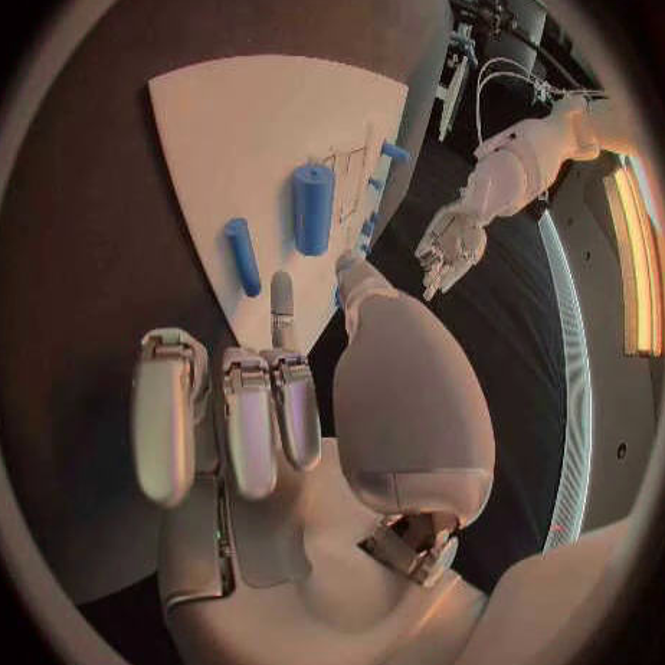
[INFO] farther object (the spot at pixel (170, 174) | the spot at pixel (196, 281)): spot at pixel (196, 281)
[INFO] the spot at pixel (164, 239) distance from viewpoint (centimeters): 7
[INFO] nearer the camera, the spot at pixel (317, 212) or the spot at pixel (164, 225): spot at pixel (164, 225)
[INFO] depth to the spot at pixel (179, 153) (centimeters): 5
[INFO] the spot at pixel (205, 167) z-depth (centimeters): 7
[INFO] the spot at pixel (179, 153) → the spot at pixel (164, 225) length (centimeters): 3
